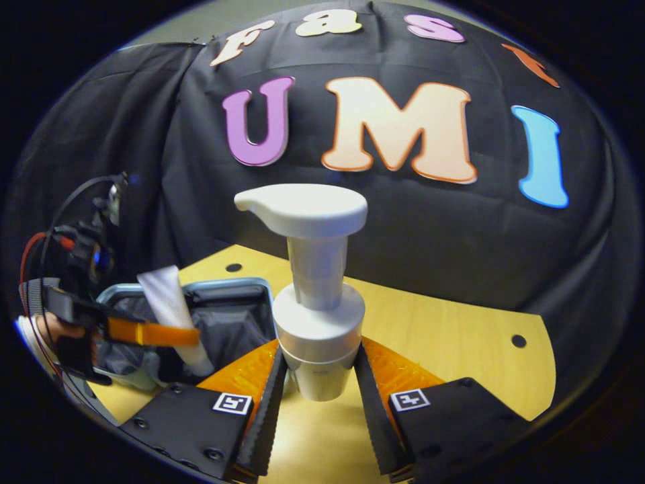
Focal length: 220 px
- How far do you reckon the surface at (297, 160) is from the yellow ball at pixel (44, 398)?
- This image doesn't seem to have a yellow ball in it.
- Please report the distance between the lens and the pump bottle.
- 0.086 metres.
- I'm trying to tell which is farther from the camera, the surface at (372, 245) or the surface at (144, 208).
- The surface at (144, 208).
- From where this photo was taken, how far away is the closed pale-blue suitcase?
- This photo doesn't show any closed pale-blue suitcase.
